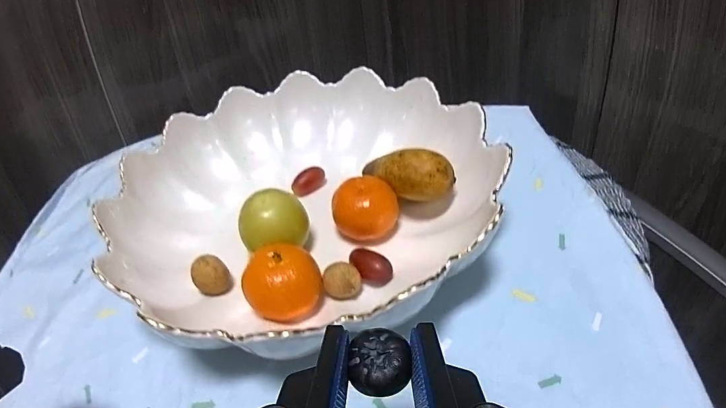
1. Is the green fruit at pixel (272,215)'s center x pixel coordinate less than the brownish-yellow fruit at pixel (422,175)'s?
yes
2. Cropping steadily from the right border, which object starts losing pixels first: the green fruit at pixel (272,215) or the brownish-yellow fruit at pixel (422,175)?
the brownish-yellow fruit
